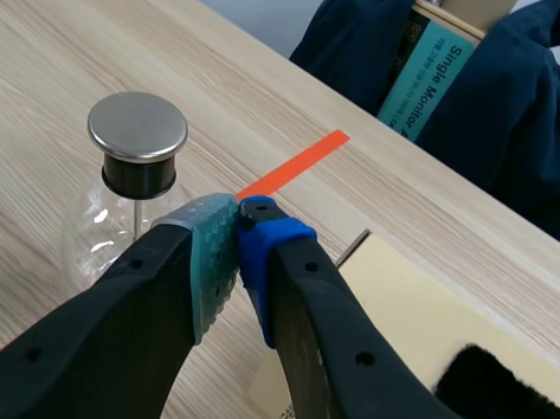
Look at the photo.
camera proximity point (132, 179) vs point (20, 343): point (20, 343)
nearer item, point (154, 288) vs point (327, 146): point (154, 288)
point (226, 231) distance to camera (millimeters): 121
distance from point (20, 343) to point (154, 288) (millimeters): 24
depth to point (261, 353) (millimeters): 339
measured distance point (355, 70) to point (132, 179) (millimeters): 434
point (355, 70) depth value (millimeters): 601
